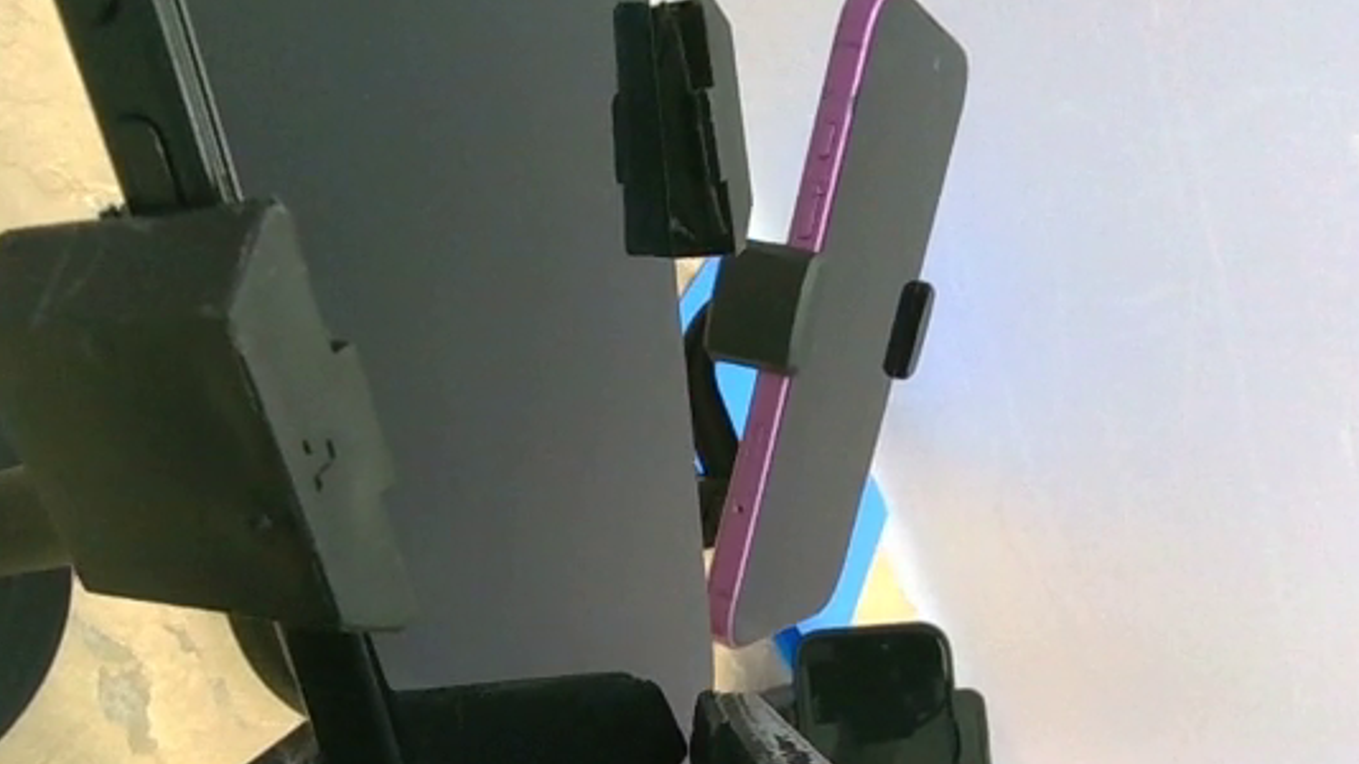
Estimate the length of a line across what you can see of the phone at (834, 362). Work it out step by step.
Physical size ≈ 14.3 cm
Edge pixels: (769, 635), (921, 8)
Size in pixels = √((921 − 769)² + (635 − 8)²) = 645 px
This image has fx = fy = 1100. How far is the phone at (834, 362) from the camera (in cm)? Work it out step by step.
Distance = focal length × physical size / size in pixels = 1100 × 14.3 / 645 = 24.4 cm
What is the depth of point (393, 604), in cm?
6.7
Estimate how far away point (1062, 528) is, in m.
0.73
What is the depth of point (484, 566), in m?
0.09
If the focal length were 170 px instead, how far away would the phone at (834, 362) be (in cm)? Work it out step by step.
Distance = focal length × physical size / size in pixels = 170 × 14.3 / 645 = 3.8 cm
